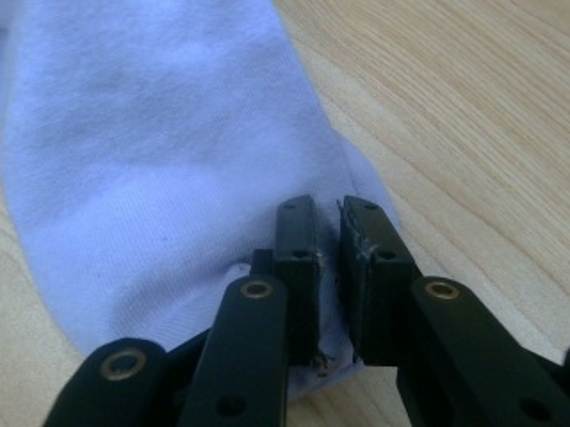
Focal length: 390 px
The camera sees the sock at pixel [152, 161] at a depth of 10.1 centimetres.
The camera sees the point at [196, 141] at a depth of 10.2 centimetres.
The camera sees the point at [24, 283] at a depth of 10.8 centimetres.
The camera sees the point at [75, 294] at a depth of 9.0 centimetres.
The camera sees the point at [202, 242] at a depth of 9.2 centimetres.
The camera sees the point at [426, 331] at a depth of 6.1 centimetres.
